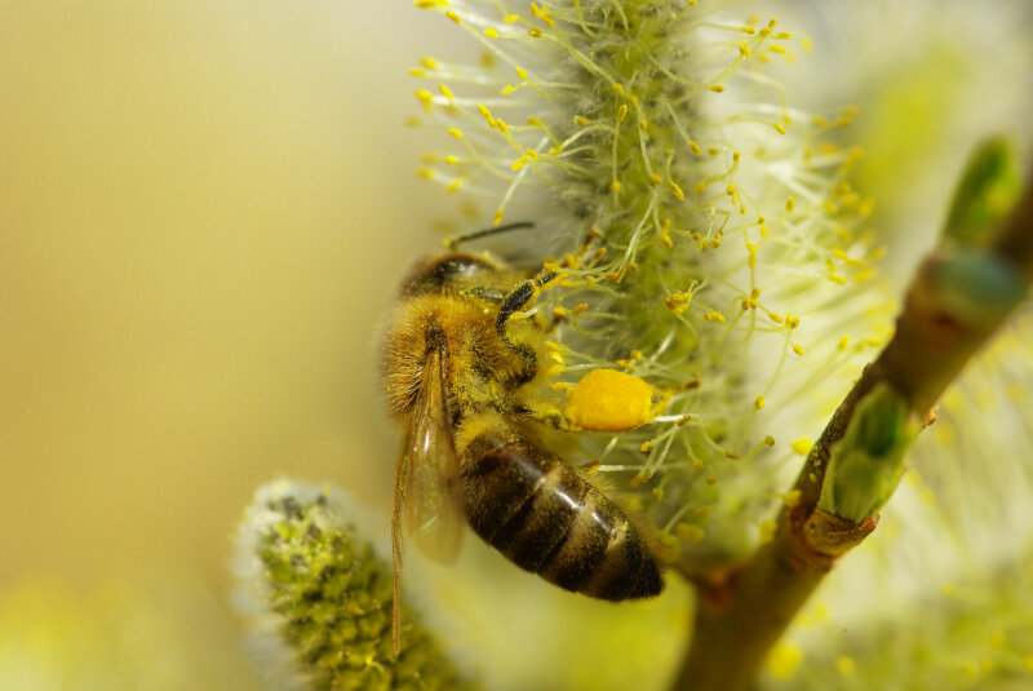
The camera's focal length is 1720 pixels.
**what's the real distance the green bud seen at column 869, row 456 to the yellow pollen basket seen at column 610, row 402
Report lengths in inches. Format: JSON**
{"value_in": 0.5}

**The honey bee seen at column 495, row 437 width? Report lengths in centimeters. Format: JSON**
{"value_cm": 0.5}

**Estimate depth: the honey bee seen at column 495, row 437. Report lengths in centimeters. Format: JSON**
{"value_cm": 5.6}

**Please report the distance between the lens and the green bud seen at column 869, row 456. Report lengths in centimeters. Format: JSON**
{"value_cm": 4.6}

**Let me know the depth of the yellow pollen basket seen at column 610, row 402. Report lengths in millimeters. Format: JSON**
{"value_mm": 56}

